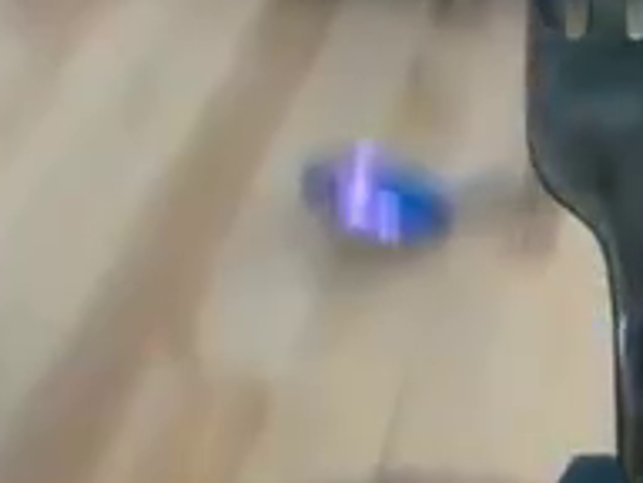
<question>Distance of point (85, 353) from the lens in cm? Digits only.</question>
<answer>41.9</answer>
<question>How far is point (61, 367) from where the picture was taken in cm? Digits only.</question>
<answer>41.6</answer>
<question>How distant is point (85, 353) from point (537, 461) in cm? Digits only.</question>
<answer>17.0</answer>
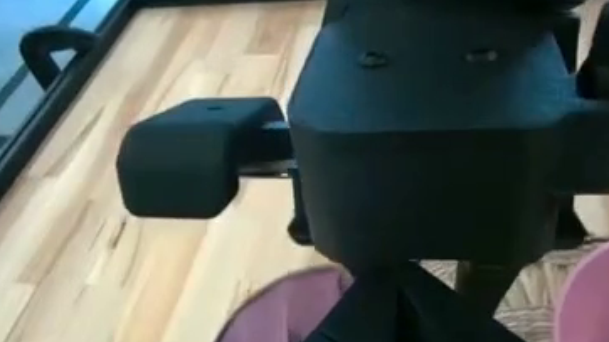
<question>Distance of point (175, 155) from the lens in cm? Digits only.</question>
<answer>16.6</answer>
<question>How far is point (298, 283) from where the picture was taken in cm? Digits only.</question>
<answer>22.4</answer>
<question>How distant is point (79, 120) from point (140, 325) in cm? Digits only.</question>
<answer>29.2</answer>
